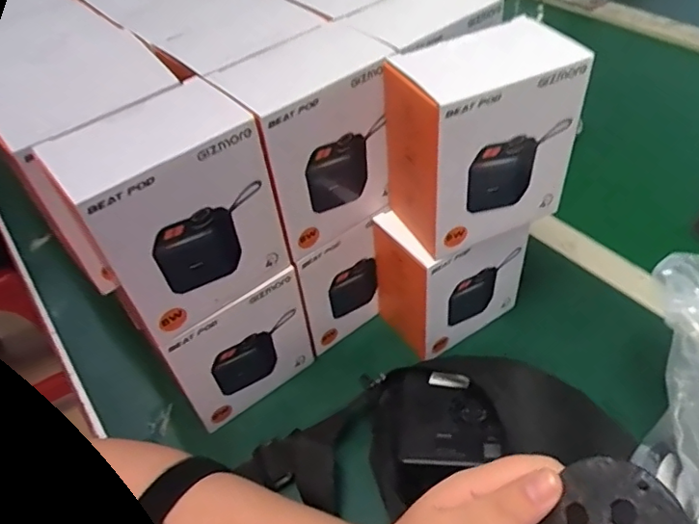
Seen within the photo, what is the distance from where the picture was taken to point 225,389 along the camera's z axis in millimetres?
387

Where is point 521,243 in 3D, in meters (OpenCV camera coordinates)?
(0.126, -0.014, 0.403)

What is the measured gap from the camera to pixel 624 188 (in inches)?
38.35

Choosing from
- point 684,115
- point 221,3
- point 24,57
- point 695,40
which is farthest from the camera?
point 684,115

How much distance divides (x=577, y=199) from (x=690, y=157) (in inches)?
7.77

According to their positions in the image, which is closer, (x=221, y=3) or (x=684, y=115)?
(x=221, y=3)

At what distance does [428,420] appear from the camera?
330mm

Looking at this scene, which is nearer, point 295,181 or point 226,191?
point 226,191

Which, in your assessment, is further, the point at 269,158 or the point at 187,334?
the point at 187,334

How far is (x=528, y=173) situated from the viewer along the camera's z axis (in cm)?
33.9

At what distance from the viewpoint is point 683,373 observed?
0.31 m

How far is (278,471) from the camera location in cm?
36.7

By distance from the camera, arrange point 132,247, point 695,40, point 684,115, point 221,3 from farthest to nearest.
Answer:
point 684,115, point 695,40, point 221,3, point 132,247

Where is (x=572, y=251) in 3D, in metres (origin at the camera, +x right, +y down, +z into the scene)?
(0.209, -0.010, 0.513)

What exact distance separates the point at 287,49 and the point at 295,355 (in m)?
0.22

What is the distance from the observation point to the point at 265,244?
33.6cm

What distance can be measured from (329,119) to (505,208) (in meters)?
0.13

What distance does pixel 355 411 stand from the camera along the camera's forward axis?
1.297ft

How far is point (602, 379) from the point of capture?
46.5cm

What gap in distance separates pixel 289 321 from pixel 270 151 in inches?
5.37

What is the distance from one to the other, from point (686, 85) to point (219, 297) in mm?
893

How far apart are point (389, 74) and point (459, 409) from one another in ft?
0.67

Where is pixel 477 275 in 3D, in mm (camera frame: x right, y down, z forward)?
(93, 10, 396)
